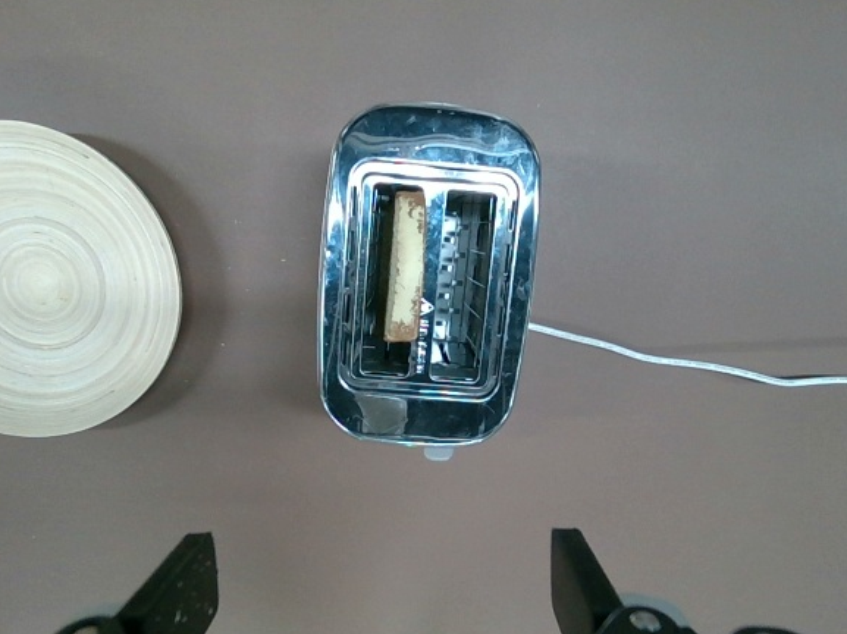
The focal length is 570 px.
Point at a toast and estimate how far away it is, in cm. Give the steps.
Pixel: (407, 266)
Endpoints: (401, 342), (412, 191)
Apparent size = sqrt((412 - 401)^2 + (342 - 191)^2) = 151 px
Real size ≈ 10.4 cm
Depth = focal length * real size / apparent size = 570 * 10.4 / 151 = 39.3 cm
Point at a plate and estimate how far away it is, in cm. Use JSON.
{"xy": [44, 281], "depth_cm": 56.3}
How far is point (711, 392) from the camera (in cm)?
62.2
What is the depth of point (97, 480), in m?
0.615
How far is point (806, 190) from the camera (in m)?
0.587
